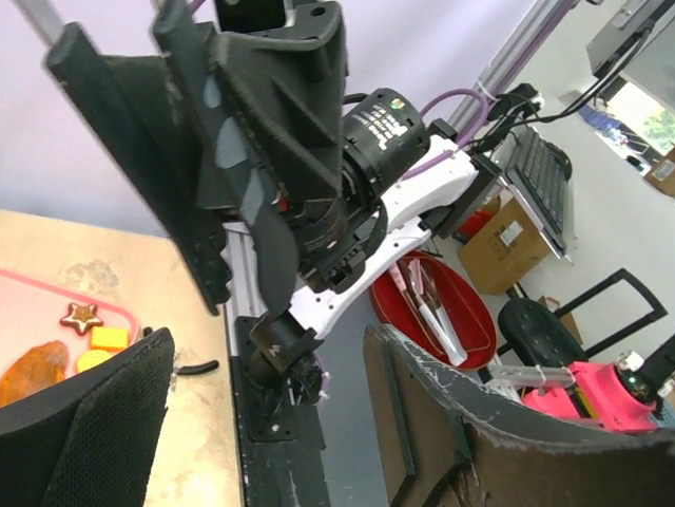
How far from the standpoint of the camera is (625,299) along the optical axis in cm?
235.8

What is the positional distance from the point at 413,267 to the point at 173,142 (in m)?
0.886

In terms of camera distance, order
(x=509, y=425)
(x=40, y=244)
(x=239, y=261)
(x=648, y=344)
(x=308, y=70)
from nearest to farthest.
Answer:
(x=509, y=425) → (x=308, y=70) → (x=40, y=244) → (x=239, y=261) → (x=648, y=344)

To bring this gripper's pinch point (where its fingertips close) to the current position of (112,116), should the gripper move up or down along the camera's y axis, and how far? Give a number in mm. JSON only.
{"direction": "up", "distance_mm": 66}

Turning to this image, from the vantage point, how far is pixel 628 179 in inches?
99.55

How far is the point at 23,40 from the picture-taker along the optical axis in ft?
1.717

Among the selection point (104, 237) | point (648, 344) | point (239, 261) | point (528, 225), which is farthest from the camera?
point (528, 225)

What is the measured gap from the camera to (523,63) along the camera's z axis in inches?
27.50

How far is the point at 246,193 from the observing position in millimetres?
149

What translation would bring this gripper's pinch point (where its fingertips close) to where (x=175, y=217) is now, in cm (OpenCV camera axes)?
(-3.8, -3.9, 1.2)

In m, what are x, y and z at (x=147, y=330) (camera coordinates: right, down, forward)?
(-0.268, 0.107, 0.614)

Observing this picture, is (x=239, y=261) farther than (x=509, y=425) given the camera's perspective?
Yes

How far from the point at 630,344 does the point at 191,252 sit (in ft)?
8.045

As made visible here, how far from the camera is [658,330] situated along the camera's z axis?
225.9 centimetres

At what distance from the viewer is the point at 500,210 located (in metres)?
2.794

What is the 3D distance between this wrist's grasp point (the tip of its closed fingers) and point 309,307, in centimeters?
41.9

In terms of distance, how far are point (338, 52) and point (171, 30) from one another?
121 mm

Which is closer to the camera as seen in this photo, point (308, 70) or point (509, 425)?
point (509, 425)

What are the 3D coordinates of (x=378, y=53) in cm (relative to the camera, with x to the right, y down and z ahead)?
(5.6, -28.4, 65.3)

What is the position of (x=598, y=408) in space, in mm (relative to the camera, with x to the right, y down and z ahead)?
(542, 323, 984)

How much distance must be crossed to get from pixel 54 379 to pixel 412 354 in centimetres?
53.8

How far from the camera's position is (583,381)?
3.355 feet

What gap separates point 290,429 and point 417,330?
0.360 meters

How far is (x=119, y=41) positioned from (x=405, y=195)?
424 mm

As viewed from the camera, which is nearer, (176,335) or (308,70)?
(308,70)

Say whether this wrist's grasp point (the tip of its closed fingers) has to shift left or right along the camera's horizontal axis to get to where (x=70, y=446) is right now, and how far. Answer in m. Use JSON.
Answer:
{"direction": "left", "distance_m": 0.028}

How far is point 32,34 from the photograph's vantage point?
0.523 metres
